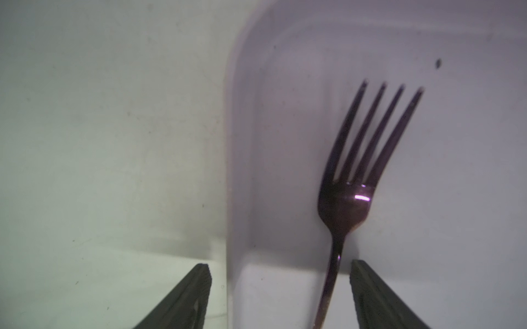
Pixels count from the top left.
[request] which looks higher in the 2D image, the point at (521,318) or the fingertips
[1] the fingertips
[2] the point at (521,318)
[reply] 1
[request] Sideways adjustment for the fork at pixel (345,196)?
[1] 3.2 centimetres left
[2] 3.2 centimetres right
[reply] 2
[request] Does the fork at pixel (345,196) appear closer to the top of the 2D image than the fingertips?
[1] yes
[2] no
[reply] 1
